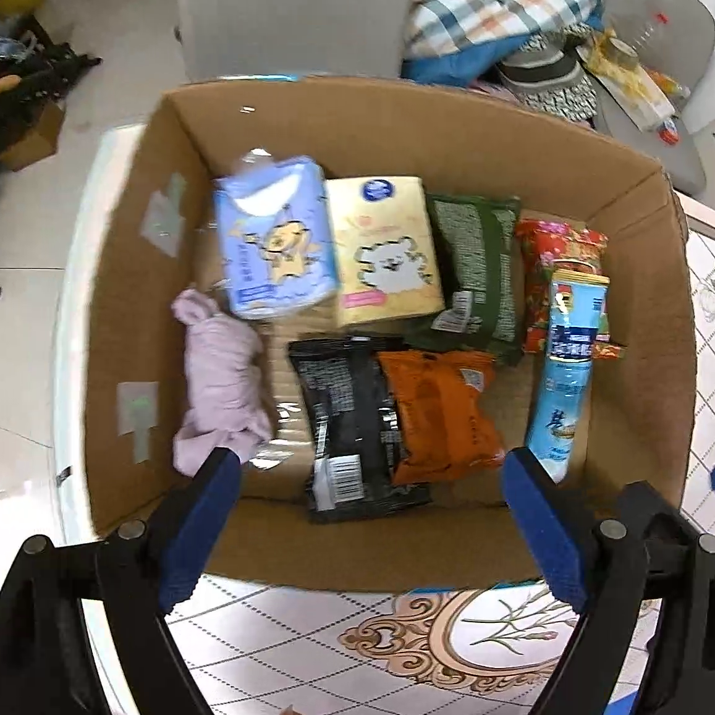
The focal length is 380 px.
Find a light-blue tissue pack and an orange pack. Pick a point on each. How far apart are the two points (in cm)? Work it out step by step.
Light-blue tissue pack: pixel (272, 217), depth ≈ 22.7 cm
Orange pack: pixel (436, 390), depth ≈ 21.6 cm
Difference across the image ≈ 14.8 cm
Depth difference = 22.7 - 21.6 = 1.1 cm
Total distance = √(difference across the image² + depth difference²) = √(14.8² + 1.1²) = 14.8 cm
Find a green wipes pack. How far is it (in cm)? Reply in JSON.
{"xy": [471, 228], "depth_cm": 22.7}
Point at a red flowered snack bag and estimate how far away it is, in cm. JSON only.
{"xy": [550, 245], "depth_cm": 24.4}
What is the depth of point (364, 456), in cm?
23.4
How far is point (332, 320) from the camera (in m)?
0.259
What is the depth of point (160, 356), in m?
0.217
